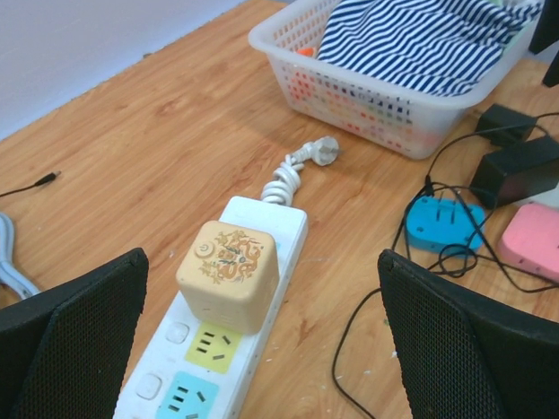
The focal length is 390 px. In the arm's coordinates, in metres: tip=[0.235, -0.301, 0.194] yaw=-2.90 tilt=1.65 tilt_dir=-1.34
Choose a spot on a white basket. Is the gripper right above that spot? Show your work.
White basket: at (405, 118)
Where the gripper would land: (291, 408)
Gap right in the picture ≈ 0.125 m
Gap up in the picture ≈ 0.238 m
Picture right, in the arm's axes = (cos(yaw), sin(yaw)) = (cos(-2.90), sin(-2.90)) = (-0.971, -0.239)
Picture up, in the arm's axes = (-sin(yaw), cos(yaw)) = (0.239, -0.971)
Move = gap right × picture right + gap up × picture up = 0.125 × (-0.971, -0.239) + 0.238 × (0.239, -0.971) = (-0.064, -0.261) m
Goal = tip + move = (0.235, -0.301) + (-0.064, -0.261) = (0.171, -0.562) m
Distance to move = √((-0.064)² + (-0.261)²) = 0.269 m
Lined up (within 0.02 m)? 0.269 ≥ 0.02, so no
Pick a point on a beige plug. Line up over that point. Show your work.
Beige plug: at (228, 273)
Where the gripper would land: (291, 408)
Gap right in the picture ≈ -0.034 m
Gap up in the picture ≈ 0.056 m
Picture right, in the arm's axes = (cos(yaw), sin(yaw)) = (cos(-2.90), sin(-2.90)) = (-0.971, -0.239)
Picture up, in the arm's axes = (-sin(yaw), cos(yaw)) = (0.239, -0.971)
Move = gap right × picture right + gap up × picture up = -0.034 × (-0.971, -0.239) + 0.056 × (0.239, -0.971) = (0.046, -0.046) m
Goal = tip + move = (0.235, -0.301) + (0.046, -0.046) = (0.281, -0.347) m
Distance to move = √(0.046² + (-0.046)²) = 0.065 m
Lined up before moving (within 0.02 m)? 0.065 ≥ 0.02, so no
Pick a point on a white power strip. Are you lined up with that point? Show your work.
White power strip: at (172, 389)
Where the gripper would land: (291, 408)
Gap right in the picture ≈ -0.079 m
Gap up in the picture ≈ 0.004 m
Picture right, in the arm's axes = (cos(yaw), sin(yaw)) = (cos(-2.90), sin(-2.90)) = (-0.971, -0.239)
Picture up, in the arm's axes = (-sin(yaw), cos(yaw)) = (0.239, -0.971)
Move = gap right × picture right + gap up × picture up = -0.079 × (-0.971, -0.239) + 0.004 × (0.239, -0.971) = (0.078, 0.015) m
Goal = tip + move = (0.235, -0.301) + (0.078, 0.015) = (0.313, -0.286) m
Distance to move = √(0.078² + 0.015²) = 0.079 m
Lined up (within 0.02 m)? 0.079 ≥ 0.02, so no
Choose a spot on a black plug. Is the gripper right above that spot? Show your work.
Black plug: at (500, 117)
Where the gripper would land: (291, 408)
Gap right in the picture ≈ 0.242 m
Gap up in the picture ≈ 0.278 m
Picture right, in the arm's axes = (cos(yaw), sin(yaw)) = (cos(-2.90), sin(-2.90)) = (-0.971, -0.239)
Picture up, in the arm's axes = (-sin(yaw), cos(yaw)) = (0.239, -0.971)
Move = gap right × picture right + gap up × picture up = 0.242 × (-0.971, -0.239) + 0.278 × (0.239, -0.971) = (-0.169, -0.328) m
Goal = tip + move = (0.235, -0.301) + (-0.169, -0.328) = (0.066, -0.629) m
Distance to move = √((-0.169)² + (-0.328)²) = 0.369 m
Lined up (within 0.02 m)? 0.369 ≥ 0.02, so no
